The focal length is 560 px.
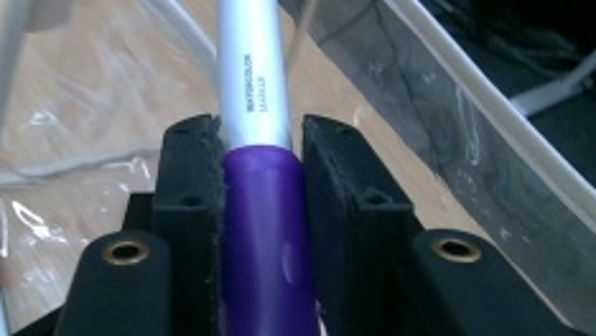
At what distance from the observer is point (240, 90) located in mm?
105

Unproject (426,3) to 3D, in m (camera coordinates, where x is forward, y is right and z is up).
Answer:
(1.946, 0.436, 0.567)

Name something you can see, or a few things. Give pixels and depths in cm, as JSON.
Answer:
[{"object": "purple marker", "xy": [253, 90], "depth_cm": 10.5}]

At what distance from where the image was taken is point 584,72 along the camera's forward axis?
1.874 meters

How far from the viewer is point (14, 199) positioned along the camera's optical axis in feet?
1.054

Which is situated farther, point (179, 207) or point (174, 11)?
point (174, 11)

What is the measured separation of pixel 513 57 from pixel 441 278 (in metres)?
2.052

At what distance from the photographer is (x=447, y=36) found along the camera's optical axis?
0.689 ft

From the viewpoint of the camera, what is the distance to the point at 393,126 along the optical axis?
500 mm

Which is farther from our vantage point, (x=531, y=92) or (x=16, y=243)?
(x=531, y=92)

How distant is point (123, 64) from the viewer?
1.367ft

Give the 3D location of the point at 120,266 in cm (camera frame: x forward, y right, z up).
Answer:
(6.3, -2.0, -1.1)

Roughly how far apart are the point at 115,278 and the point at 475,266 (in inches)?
1.62

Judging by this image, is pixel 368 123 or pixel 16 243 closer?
pixel 16 243

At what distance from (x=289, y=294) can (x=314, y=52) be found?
0.450m

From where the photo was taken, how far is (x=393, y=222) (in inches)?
2.93

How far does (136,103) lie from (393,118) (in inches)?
9.01

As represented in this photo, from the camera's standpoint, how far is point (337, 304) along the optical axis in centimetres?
7.9
